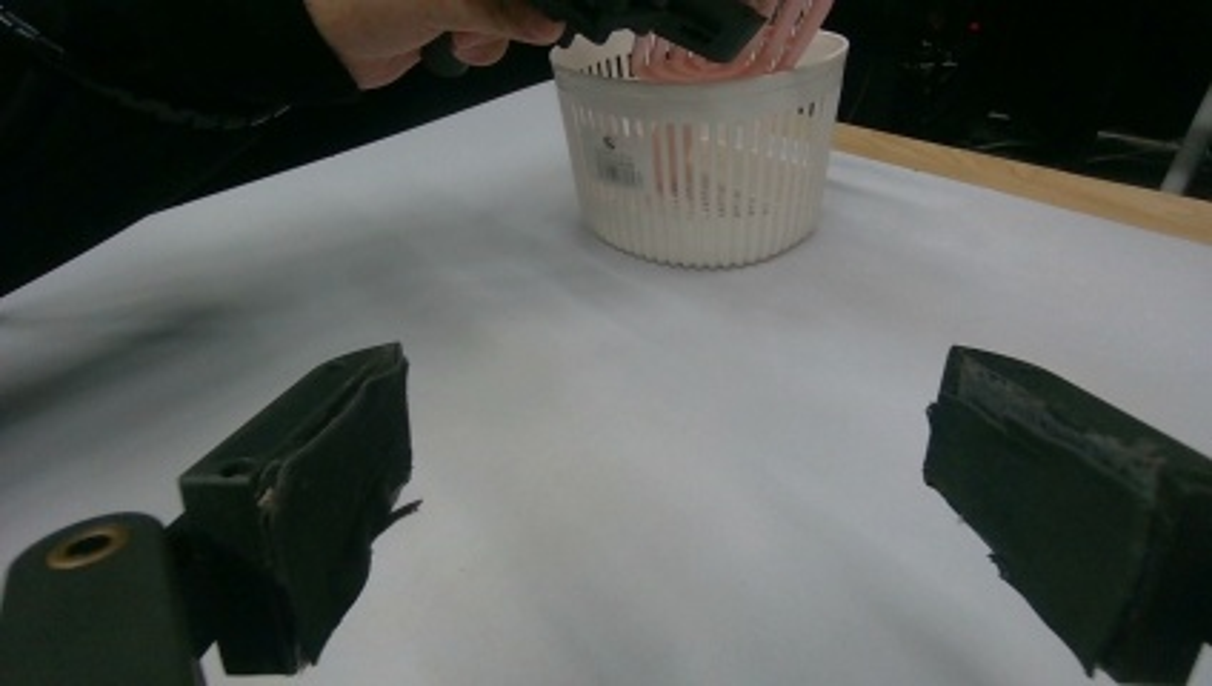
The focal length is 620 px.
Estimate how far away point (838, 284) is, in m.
0.316
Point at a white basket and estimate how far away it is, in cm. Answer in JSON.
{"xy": [701, 158], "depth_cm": 29.5}
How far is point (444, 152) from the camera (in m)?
0.524
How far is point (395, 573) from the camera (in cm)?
21.1
